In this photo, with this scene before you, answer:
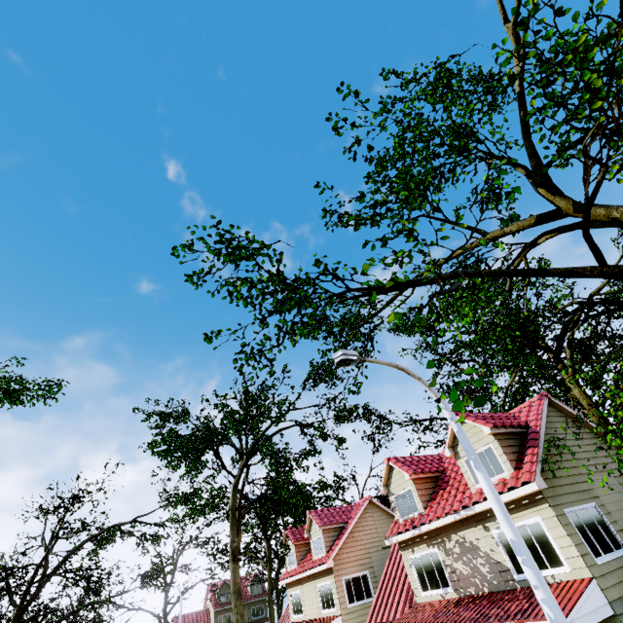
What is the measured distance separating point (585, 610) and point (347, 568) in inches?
607

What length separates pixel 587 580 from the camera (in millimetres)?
8617

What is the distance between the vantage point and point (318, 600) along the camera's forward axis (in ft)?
66.3

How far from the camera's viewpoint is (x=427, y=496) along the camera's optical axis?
14.5m

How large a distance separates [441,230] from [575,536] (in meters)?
10.5

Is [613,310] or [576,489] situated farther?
[576,489]

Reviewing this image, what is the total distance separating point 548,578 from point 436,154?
14644 millimetres

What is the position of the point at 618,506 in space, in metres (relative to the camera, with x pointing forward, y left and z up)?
(11.12, -10.97, -6.97)

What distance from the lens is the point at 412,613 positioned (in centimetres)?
1263

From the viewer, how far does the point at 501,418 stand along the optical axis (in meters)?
13.3

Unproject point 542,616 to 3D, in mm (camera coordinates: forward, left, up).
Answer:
(8031, -5961, -7868)

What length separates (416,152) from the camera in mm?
10359

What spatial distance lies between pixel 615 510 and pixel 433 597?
25.2 ft

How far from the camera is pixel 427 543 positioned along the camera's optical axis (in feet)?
44.4

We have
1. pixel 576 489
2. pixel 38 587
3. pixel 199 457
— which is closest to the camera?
pixel 576 489

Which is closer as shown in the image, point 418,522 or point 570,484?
point 570,484

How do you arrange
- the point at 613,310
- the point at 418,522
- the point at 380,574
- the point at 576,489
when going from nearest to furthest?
the point at 613,310
the point at 576,489
the point at 418,522
the point at 380,574

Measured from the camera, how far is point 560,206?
989 cm

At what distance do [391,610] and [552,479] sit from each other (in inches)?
444

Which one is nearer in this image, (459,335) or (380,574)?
(459,335)

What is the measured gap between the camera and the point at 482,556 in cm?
1141

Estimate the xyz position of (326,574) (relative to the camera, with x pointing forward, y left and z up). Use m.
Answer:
(19.86, -0.96, -16.79)

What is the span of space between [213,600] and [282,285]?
2409 inches
